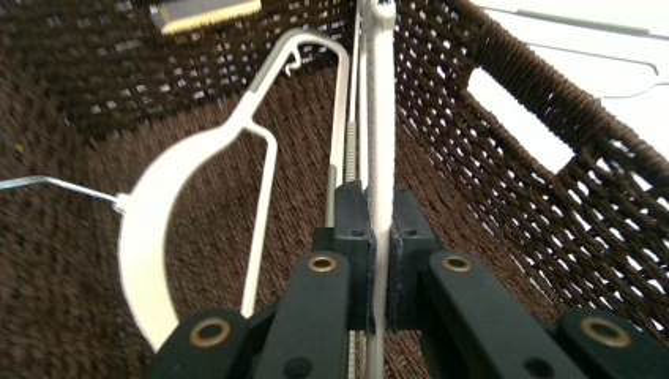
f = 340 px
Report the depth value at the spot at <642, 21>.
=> 40.9 cm
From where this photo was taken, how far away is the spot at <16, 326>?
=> 13.1 cm
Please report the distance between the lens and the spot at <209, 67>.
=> 28.3 cm
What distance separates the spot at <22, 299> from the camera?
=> 14.0 cm
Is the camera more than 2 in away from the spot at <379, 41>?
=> yes
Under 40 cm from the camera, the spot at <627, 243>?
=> yes
